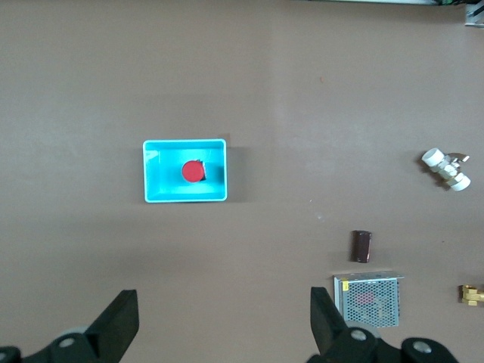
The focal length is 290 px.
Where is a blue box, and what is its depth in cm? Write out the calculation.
Pixel: (165, 156)
Opposite edges: (144, 171), (226, 170)
Apparent size = sqrt((226 - 144)**2 + (171 - 170)**2) = 82 px
True size ~ 15.7 cm
Distance = focal length * true size / apparent size = 290 * 15.7 / 82 = 55.5 cm
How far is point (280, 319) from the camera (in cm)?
60.1
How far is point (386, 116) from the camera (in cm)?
59.4
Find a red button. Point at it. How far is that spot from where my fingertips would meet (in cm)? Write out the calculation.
Where the fingertips would meet: at (225, 295), depth ~ 16.4 cm
Red button: at (192, 170), depth ~ 50.1 cm
Forward = object depth - fingertip depth = 50.1 - 16.4 = 33.7 cm
Right of the fingertips ~ -7.8 cm
Down from the fingertips ~ -8.7 cm
Total distance = sqrt(forward**2 + right**2 + down**2) = sqrt(33.7**2 + (-7.8)**2 + (-8.7)**2) = 35.7 cm
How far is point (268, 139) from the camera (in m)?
0.587
